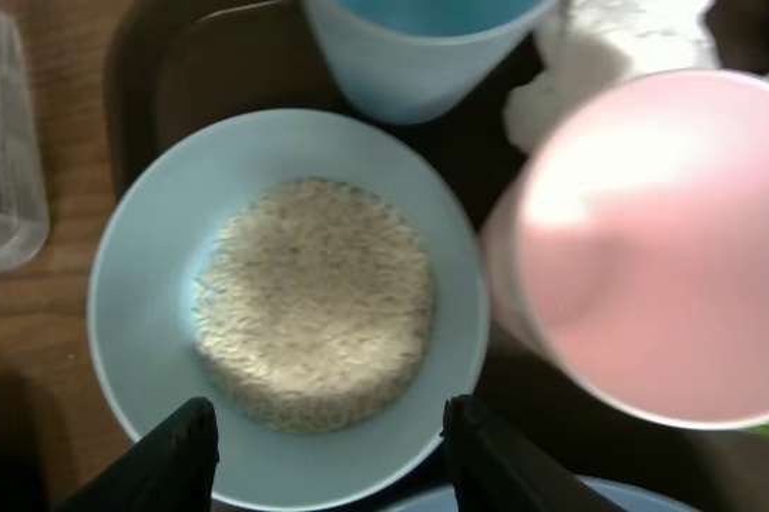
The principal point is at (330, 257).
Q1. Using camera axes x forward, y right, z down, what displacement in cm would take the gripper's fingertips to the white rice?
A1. (7.9, -0.5, -1.7)

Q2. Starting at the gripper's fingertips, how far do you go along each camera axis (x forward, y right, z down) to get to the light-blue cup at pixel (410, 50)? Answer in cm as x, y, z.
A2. (1.6, 2.0, -8.4)

